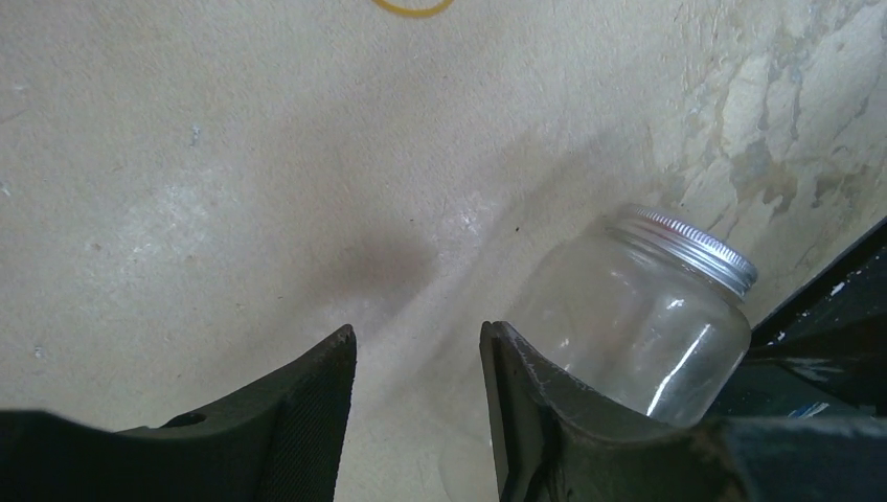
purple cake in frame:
no
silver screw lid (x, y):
(695, 249)
